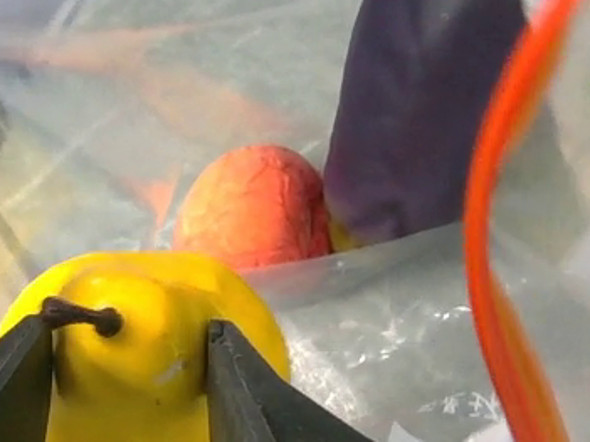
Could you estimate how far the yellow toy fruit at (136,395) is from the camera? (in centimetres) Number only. 13.3
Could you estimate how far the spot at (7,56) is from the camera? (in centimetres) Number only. 46.1
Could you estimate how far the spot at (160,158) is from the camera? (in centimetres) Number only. 37.6
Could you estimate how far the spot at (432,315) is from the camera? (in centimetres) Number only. 30.1
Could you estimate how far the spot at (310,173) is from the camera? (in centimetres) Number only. 31.0
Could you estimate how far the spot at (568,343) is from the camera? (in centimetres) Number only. 27.9
